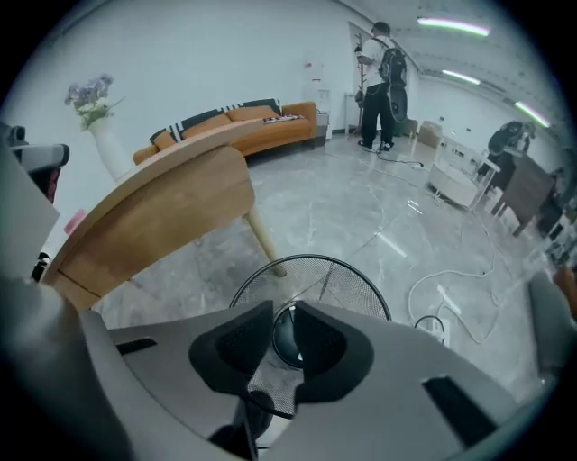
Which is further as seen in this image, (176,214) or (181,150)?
(176,214)

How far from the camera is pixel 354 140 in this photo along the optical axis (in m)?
1.723

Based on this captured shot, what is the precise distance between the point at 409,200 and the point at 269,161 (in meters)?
1.266

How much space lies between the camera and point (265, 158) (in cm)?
137.2

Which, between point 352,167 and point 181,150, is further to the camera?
point 352,167

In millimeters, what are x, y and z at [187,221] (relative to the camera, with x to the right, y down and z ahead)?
(-148, -21, 179)

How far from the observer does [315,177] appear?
941 mm

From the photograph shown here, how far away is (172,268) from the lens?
0.550m

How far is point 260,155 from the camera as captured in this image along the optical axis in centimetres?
146.6

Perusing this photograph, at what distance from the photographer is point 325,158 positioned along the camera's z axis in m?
1.209

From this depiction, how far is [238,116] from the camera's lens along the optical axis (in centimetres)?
104.6

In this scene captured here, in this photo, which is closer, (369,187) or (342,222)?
(342,222)

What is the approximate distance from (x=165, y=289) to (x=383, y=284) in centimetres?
90.3

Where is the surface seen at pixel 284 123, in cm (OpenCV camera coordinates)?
(-0.8, -103.5, 104.6)

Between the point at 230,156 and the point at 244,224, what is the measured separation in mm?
541

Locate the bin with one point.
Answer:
[352, 286]

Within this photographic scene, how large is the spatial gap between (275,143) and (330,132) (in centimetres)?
119.7

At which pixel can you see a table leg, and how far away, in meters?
(262, 239), 0.335 meters

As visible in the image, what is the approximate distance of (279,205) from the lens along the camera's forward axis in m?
0.763
